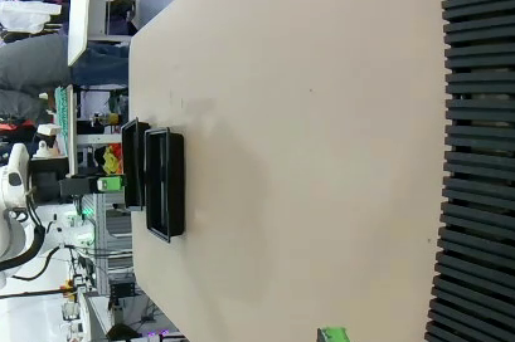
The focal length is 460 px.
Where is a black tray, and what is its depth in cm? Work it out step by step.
Location: (163, 143)
Edges: (164, 128), (164, 239)
Size in pixels = 239 - 128 = 111 px
True size ~ 19.3 cm
Depth = focal length * true size / size in pixels = 460 * 19.3 / 111 = 80.0 cm
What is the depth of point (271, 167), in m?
0.488
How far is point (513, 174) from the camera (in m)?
0.209
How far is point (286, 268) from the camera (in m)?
0.475
